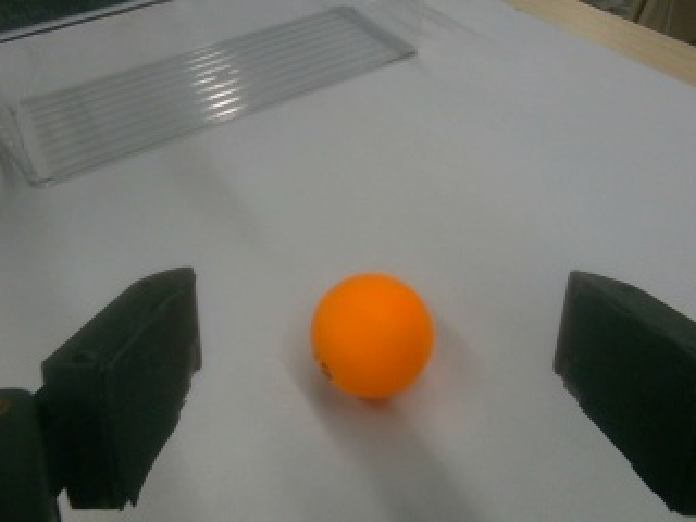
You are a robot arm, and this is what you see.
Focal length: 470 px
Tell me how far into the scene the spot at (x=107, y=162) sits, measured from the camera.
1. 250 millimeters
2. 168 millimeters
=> 1.
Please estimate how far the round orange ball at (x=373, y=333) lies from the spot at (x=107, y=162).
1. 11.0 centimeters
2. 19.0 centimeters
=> 2.
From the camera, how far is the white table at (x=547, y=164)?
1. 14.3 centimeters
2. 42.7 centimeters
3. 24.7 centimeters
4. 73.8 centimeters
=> 3.
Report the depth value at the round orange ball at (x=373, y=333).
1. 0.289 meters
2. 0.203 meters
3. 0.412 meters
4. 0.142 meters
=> 4.
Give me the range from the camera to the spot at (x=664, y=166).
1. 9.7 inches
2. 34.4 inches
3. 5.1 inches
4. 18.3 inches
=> 1.
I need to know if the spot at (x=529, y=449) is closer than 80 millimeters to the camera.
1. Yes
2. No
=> 2.
